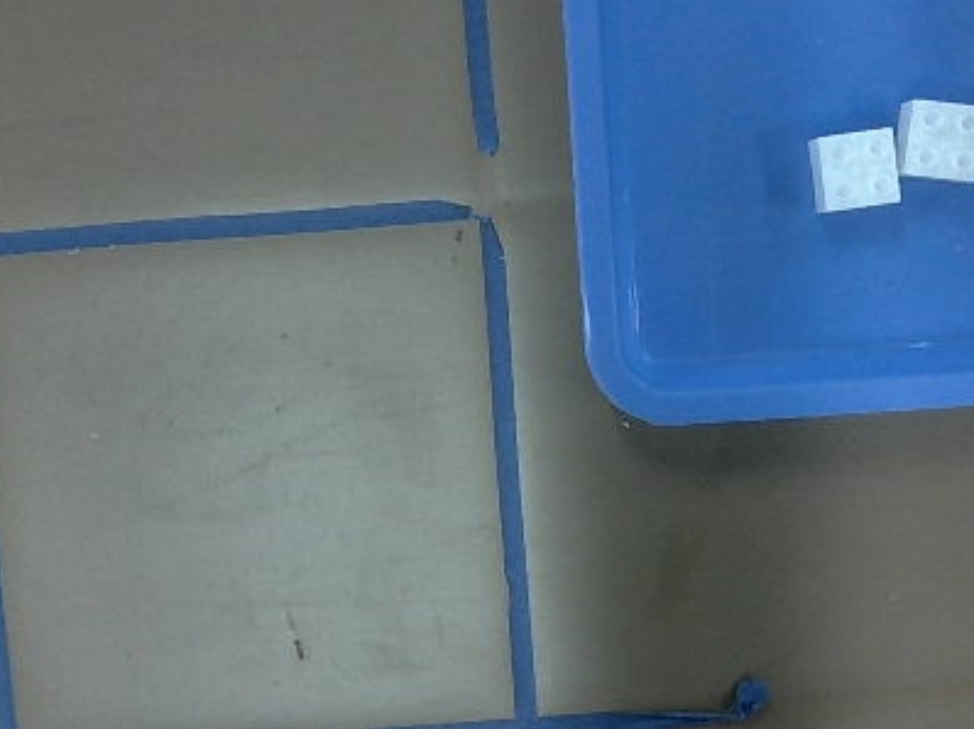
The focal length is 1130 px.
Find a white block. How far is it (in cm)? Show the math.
Location: (855, 162)
Opposite edges: (814, 175), (896, 165)
Size in pixels = √((896 − 814)² + (175 − 165)²) = 83 px
Real size ≈ 3.5 cm
Distance = focal length × real size ÷ size in pixels = 1130 × 3.5 ÷ 83 = 47.7 cm
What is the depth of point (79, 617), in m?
0.523
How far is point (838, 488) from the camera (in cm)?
51.6
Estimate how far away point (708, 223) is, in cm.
50.5
